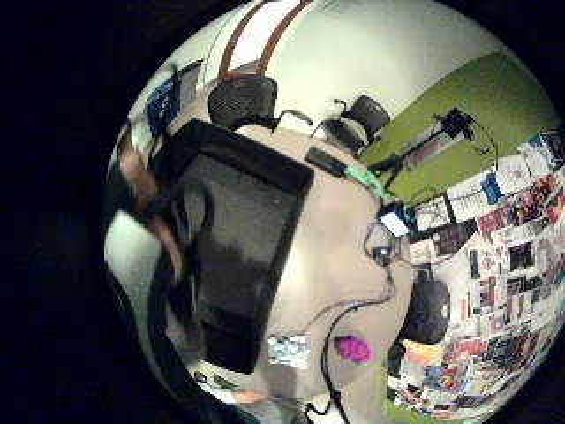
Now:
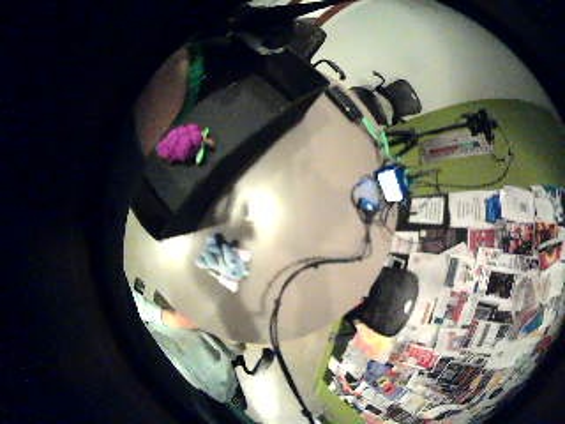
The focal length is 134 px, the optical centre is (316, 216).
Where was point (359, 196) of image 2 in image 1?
[371, 247]
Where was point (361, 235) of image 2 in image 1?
[383, 278]
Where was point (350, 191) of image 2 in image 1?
[363, 246]
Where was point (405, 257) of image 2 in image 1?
[427, 265]
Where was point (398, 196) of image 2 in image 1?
[404, 230]
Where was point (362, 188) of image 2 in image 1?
[372, 238]
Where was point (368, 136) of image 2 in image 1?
[357, 183]
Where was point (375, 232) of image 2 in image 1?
[394, 269]
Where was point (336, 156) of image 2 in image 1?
[341, 221]
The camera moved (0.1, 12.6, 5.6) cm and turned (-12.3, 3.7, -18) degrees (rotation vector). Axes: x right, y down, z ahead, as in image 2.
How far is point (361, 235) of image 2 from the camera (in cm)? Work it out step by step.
Same point in image 1: (383, 278)
Lens distortion: too large to triangulate
Estimated depth ≈ 44.4 cm
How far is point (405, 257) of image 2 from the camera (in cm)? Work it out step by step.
Same point in image 1: (427, 265)
Lens distortion: too large to triangulate
Estimated depth ≈ 95.0 cm
